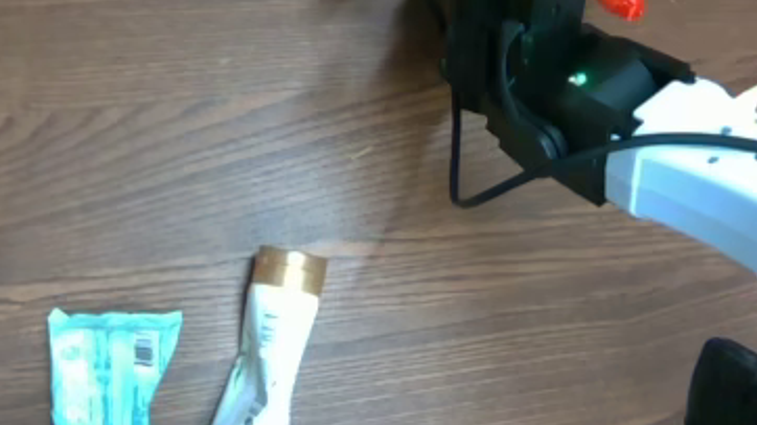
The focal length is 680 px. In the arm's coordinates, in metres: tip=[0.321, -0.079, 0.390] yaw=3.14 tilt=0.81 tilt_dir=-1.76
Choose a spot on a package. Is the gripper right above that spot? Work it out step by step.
Package: at (111, 350)
Where the gripper would land: (204, 373)
Error right in the picture ≈ -0.061 m
Error up in the picture ≈ 0.013 m
Picture right, in the arm's axes = (cos(yaw), sin(yaw)) = (cos(3.14), sin(3.14)) = (-1.000, 0.002)
Picture up, in the arm's axes = (-sin(yaw), cos(yaw)) = (-0.002, -1.000)
Move = error right · picture right + error up · picture up = -0.061 · (-1.000, 0.002) + 0.013 · (-0.002, -1.000) = (0.061, -0.013) m
Goal = tip + move = (0.321, -0.079) + (0.061, -0.013) = (0.382, -0.092) m
Distance to move = √(0.061² + (-0.013)²) = 0.062 m
Lined up (within 0.02 m)? 0.062 ≥ 0.02, so no
